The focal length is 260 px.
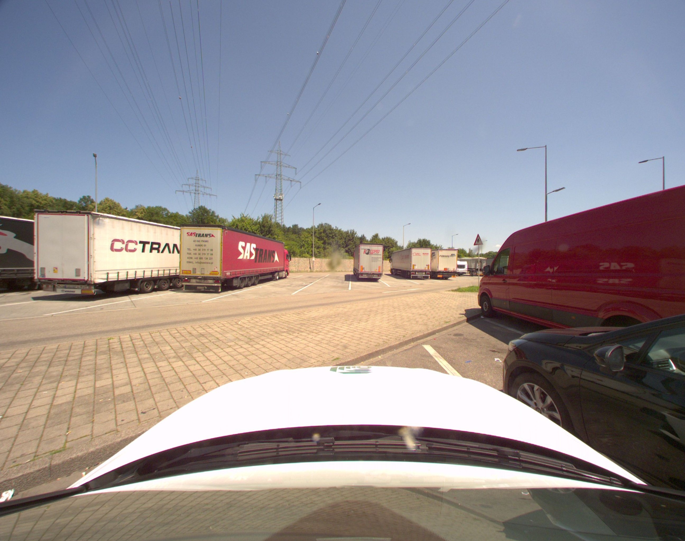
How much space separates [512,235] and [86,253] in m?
16.4

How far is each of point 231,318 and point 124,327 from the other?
8.51ft

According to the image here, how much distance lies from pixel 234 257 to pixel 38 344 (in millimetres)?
11866

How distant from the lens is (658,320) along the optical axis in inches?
58.4

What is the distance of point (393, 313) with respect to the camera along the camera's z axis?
8157 mm

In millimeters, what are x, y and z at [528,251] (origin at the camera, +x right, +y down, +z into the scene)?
(4230, -397, 5971)

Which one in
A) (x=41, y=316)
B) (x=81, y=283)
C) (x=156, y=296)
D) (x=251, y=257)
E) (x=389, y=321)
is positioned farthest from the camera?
(x=251, y=257)

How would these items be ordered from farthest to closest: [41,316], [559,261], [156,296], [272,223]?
[272,223], [156,296], [41,316], [559,261]

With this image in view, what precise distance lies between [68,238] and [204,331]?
1117 centimetres

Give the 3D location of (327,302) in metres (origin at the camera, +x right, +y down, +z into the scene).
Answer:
(-0.87, 1.46, 11.27)

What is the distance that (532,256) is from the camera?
19.0 ft

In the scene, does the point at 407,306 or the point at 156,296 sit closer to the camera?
the point at 407,306

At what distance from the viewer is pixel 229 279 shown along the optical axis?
16.8m

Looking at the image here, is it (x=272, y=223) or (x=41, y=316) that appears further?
(x=272, y=223)

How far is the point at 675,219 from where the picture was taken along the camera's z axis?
124 inches

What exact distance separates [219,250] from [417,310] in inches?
463

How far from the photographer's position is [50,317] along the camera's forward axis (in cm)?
848

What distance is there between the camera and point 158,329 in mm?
5861

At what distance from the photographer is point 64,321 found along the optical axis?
25.5 ft

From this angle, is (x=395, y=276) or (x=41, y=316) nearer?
(x=41, y=316)

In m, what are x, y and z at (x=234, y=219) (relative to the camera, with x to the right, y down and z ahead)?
(-18.80, -8.19, 42.60)

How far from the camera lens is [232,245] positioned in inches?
643

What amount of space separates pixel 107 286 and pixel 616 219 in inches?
799
